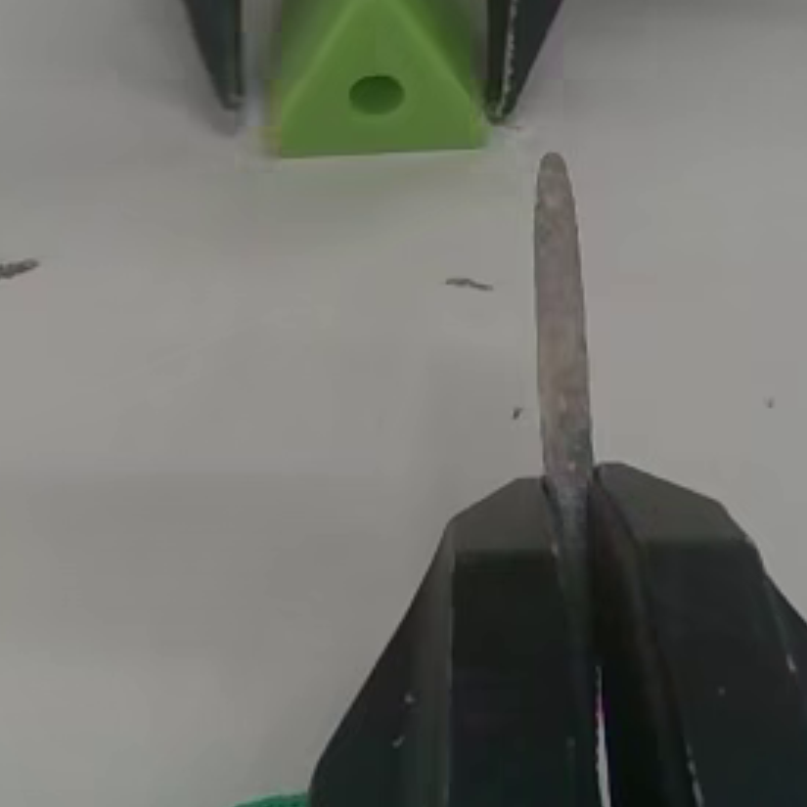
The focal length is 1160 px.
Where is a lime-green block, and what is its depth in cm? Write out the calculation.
Position in the image: (374, 57)
Edges: (282, 16), (461, 5)
Apparent size = √((461 - 282)² + (16 - 5)²) = 179 px
True size ≈ 2.7 cm
Depth = focal length × true size / apparent size = 1160 × 2.7 / 179 = 17.5 cm
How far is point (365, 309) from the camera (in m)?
0.164
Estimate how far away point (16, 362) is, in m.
0.155
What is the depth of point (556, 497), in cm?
9.6
